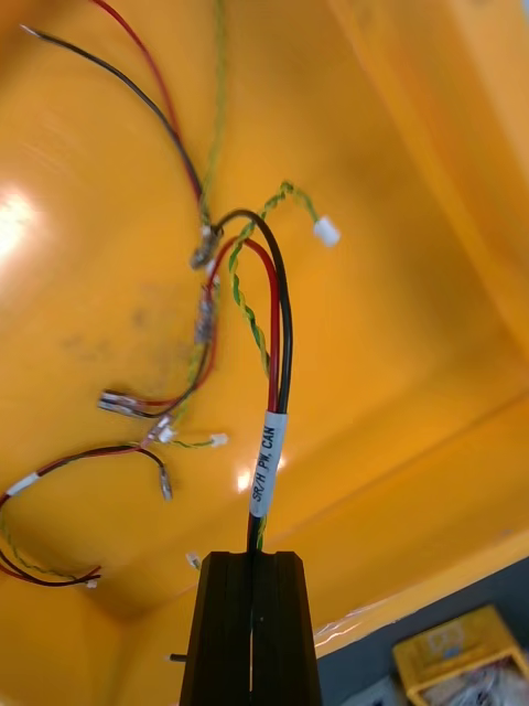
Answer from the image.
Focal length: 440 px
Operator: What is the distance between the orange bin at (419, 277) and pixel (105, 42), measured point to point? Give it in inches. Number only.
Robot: 6.3
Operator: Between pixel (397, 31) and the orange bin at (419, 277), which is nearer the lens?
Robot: pixel (397, 31)
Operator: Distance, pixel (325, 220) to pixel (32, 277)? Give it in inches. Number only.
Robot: 5.2
